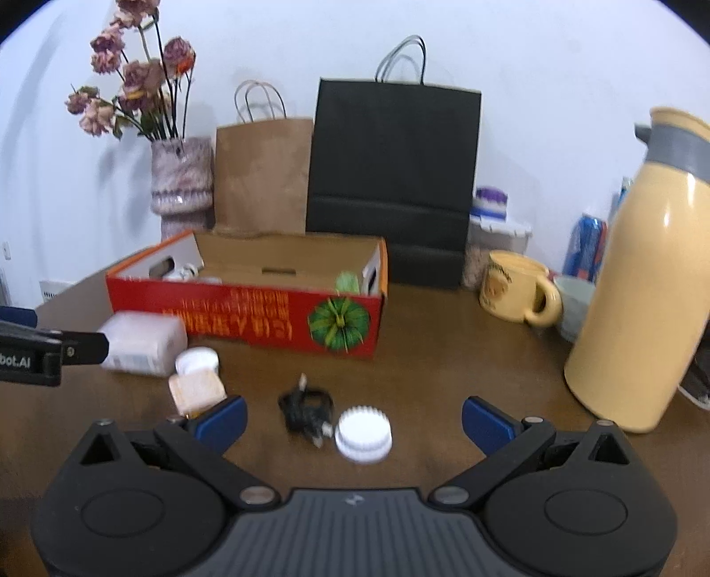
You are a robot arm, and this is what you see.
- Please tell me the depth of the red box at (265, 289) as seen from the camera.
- 29.8 centimetres
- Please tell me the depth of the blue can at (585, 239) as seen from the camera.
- 49.9 centimetres
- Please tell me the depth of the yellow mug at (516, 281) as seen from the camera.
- 41.4 centimetres
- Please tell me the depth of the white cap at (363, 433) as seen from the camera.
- 22.0 centimetres
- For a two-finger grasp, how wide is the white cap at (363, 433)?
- 3.9 centimetres
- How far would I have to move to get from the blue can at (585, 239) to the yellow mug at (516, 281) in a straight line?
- 25.1 centimetres
